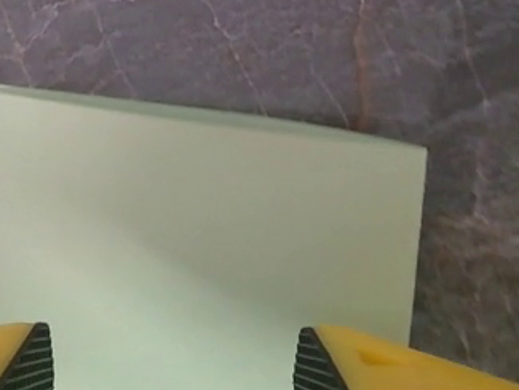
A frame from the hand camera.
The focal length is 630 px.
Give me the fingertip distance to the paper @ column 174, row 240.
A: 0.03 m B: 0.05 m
A: 0.03 m
